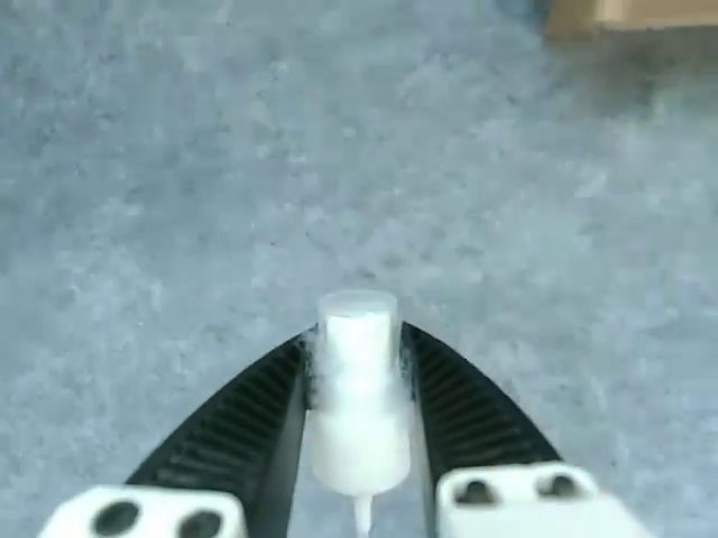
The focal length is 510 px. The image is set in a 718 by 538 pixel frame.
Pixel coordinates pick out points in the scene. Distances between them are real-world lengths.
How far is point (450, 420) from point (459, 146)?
0.353ft

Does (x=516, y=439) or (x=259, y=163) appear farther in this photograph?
(x=259, y=163)

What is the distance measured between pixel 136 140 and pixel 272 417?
12.1 cm

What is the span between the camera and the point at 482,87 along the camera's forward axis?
0.17 m

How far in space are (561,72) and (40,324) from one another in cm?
21.7

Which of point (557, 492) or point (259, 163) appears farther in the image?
point (259, 163)

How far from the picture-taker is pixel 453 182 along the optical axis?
0.588ft

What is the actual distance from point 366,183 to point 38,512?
0.23m

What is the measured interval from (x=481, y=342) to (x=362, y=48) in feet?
0.39

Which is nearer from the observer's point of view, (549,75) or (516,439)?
(516,439)

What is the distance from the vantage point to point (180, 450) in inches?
3.45

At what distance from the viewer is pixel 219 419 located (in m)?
0.10

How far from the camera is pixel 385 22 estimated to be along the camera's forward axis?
0.16 metres

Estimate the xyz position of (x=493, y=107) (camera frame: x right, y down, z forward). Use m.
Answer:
(0.044, -0.054, 0.168)

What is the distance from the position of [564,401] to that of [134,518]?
0.19 meters

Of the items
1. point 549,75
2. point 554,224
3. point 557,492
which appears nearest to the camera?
point 557,492

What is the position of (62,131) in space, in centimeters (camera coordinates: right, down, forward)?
(-10.1, -4.7, 17.4)

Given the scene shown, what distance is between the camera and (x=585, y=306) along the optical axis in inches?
7.80

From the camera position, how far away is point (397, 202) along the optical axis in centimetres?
18.2

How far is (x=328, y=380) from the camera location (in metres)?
0.12

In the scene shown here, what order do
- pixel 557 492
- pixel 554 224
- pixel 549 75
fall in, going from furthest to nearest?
pixel 554 224
pixel 549 75
pixel 557 492

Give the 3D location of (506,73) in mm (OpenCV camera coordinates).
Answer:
(48, -63, 164)

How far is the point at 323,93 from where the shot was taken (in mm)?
167
